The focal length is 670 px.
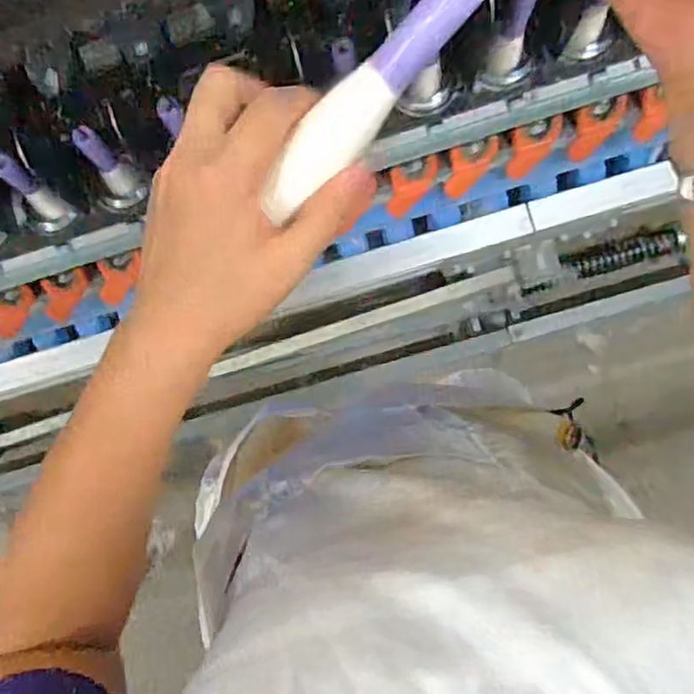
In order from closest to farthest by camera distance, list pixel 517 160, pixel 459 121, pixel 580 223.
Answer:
pixel 459 121
pixel 517 160
pixel 580 223

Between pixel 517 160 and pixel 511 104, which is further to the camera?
pixel 517 160

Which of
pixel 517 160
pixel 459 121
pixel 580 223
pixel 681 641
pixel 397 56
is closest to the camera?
pixel 681 641

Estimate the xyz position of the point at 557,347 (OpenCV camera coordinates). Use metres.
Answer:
(0.422, 0.006, 1.421)

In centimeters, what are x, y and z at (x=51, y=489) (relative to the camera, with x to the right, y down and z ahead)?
(-15.6, 7.5, 33.4)

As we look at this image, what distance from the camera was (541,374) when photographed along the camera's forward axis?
145.0 centimetres

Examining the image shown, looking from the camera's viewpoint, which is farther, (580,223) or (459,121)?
(580,223)

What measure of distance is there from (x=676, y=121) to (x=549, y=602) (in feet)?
0.67

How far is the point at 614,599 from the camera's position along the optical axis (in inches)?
9.55

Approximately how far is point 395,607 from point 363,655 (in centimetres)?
2.4

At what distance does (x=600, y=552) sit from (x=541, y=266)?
30.81 inches

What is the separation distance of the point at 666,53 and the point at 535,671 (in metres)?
0.24

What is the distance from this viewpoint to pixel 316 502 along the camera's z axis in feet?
1.22

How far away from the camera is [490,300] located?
50.40 inches

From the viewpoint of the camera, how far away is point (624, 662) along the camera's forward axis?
22.4cm

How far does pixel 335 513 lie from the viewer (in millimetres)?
351

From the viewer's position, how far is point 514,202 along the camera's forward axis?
3.356 ft

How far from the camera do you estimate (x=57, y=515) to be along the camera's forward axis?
1.098 feet

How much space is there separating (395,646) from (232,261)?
0.18 metres

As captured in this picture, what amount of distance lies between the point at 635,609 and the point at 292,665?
124mm

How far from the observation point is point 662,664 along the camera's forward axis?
22.1 centimetres

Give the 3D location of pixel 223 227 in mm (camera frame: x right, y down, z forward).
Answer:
(-57, -53, 302)

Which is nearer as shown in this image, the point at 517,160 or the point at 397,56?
the point at 397,56
